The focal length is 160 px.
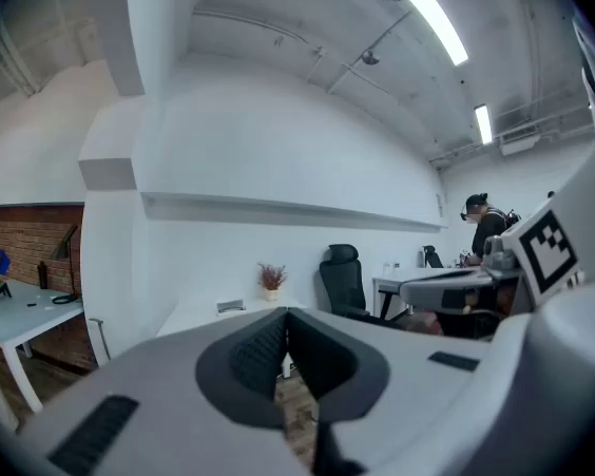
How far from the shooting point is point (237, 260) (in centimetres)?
109.0

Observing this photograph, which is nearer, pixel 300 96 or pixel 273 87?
pixel 273 87

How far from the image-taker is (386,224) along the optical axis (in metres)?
1.969

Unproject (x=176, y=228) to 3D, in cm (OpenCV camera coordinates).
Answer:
(-80.7, -5.7, 90.3)

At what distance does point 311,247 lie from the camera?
1386 millimetres

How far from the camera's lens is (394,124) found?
6.786ft

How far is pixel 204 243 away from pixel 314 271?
921 millimetres

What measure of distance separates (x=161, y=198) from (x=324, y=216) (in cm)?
131.9

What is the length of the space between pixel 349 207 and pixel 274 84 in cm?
142.8

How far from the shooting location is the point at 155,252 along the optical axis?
82.6cm

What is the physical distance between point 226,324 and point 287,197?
3.651ft

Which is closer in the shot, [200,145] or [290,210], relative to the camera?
[200,145]

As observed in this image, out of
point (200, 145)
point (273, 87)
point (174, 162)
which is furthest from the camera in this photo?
point (273, 87)

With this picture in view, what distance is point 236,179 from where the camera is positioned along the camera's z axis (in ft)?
3.182

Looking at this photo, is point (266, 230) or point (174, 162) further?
point (266, 230)

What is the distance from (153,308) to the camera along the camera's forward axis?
0.785 meters

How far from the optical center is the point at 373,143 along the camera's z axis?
71.17 inches

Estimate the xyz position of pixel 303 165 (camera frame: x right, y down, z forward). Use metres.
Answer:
(0.051, -0.597, 1.228)

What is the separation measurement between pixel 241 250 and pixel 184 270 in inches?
16.43

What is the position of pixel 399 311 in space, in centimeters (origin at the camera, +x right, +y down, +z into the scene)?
(152.2, 111.2, 206.1)

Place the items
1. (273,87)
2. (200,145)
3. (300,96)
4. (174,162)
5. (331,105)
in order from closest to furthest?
1. (174,162)
2. (200,145)
3. (273,87)
4. (300,96)
5. (331,105)

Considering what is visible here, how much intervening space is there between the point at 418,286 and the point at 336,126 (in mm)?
1870

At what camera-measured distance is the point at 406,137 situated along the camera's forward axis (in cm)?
235.7
